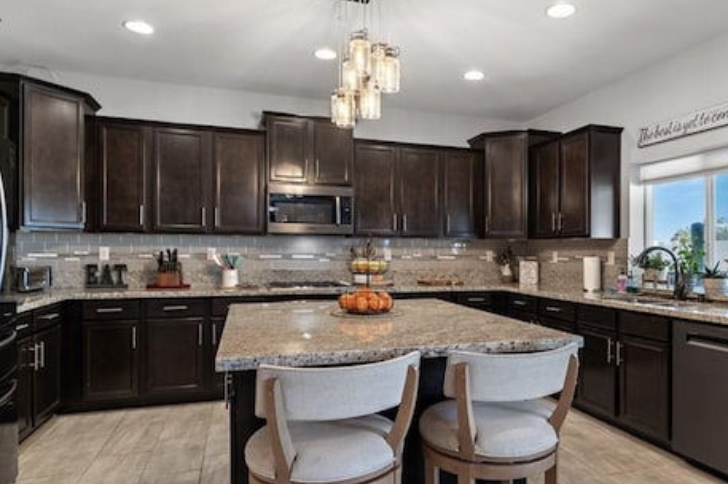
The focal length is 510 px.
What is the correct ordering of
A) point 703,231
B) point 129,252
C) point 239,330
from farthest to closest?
point 129,252, point 703,231, point 239,330

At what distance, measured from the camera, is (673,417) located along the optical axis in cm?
287

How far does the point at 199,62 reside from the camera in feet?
14.1

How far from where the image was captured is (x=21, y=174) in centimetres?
389

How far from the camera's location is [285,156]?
4.78m

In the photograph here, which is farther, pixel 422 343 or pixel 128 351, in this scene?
pixel 128 351

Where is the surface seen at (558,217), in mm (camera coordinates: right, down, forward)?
(1791, -225, 4554)

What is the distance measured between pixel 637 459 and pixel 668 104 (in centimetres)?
261

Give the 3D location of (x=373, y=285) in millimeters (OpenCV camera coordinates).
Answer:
(102, 402, 4677)

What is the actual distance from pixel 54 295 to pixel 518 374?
359 cm

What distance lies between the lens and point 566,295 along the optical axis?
391 centimetres

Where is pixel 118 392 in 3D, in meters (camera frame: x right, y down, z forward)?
(-1.87, 1.17, 4.17)

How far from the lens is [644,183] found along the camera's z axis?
4118 mm

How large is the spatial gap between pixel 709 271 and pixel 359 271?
8.07 ft

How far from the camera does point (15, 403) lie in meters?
2.78

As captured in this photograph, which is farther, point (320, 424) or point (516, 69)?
point (516, 69)

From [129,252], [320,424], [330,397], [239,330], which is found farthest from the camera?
[129,252]

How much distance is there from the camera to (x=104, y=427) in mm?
3779

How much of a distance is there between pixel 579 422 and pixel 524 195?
230cm

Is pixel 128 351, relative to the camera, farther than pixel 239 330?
Yes

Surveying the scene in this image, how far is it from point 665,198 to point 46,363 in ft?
15.8

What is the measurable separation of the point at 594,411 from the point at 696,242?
1483 millimetres

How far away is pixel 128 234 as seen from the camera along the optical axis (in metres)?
4.76
